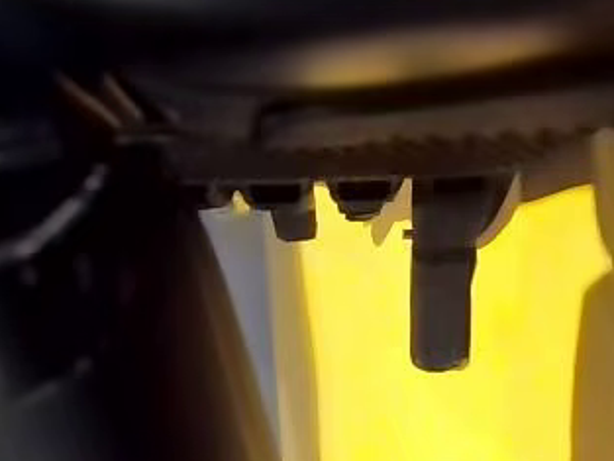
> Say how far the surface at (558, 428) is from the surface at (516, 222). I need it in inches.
roughly 1.9 in
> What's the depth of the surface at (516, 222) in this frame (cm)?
roughly 14.0 cm
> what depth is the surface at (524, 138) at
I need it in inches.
roughly 2.2 in
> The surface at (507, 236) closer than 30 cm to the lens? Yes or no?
yes
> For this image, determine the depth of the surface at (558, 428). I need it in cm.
roughly 13.1 cm
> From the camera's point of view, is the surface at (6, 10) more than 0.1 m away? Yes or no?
no
